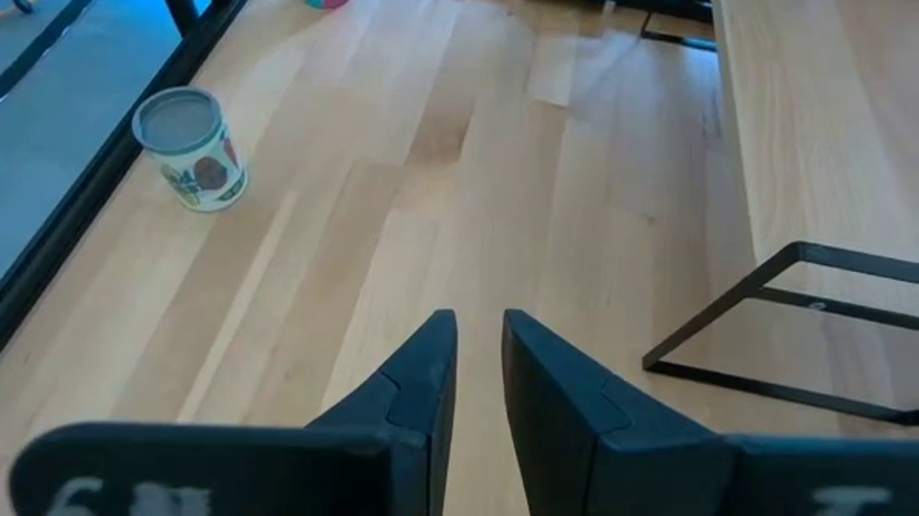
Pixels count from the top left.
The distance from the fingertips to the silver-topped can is 36.0 centimetres.
